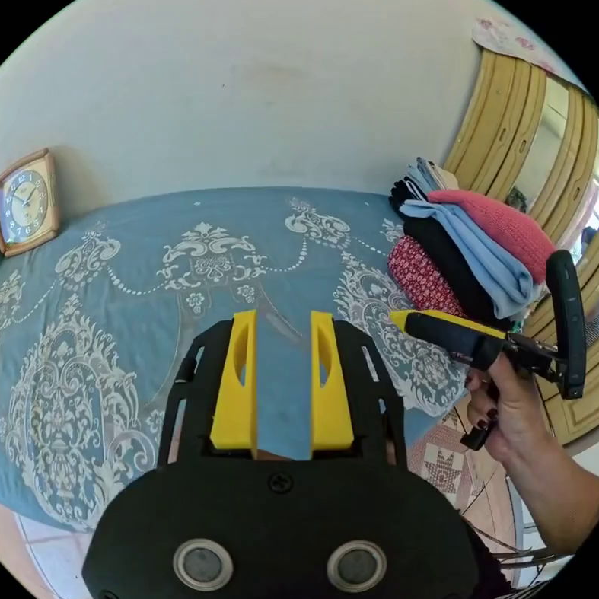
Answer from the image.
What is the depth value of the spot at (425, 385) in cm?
around 40.5 centimetres
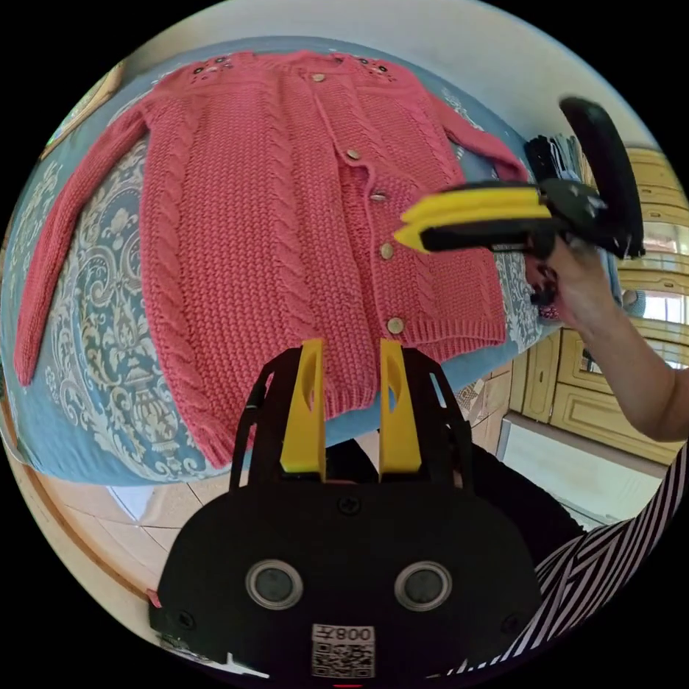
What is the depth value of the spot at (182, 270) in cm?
around 17.0 centimetres
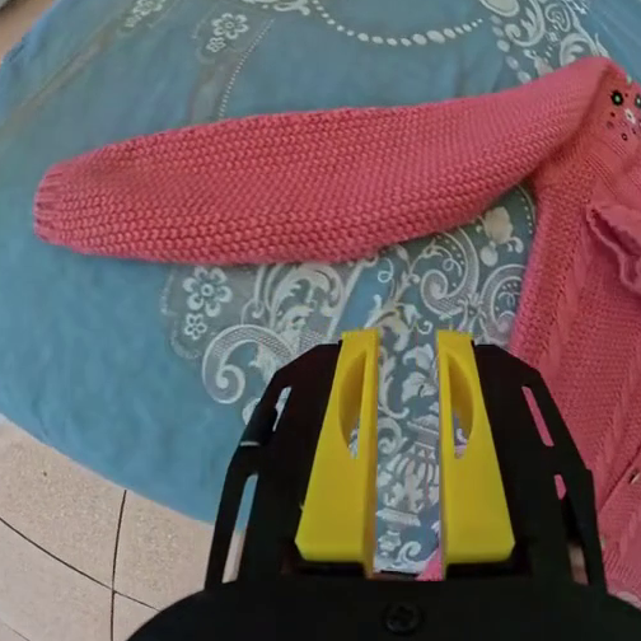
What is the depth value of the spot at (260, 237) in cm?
around 27.3 centimetres
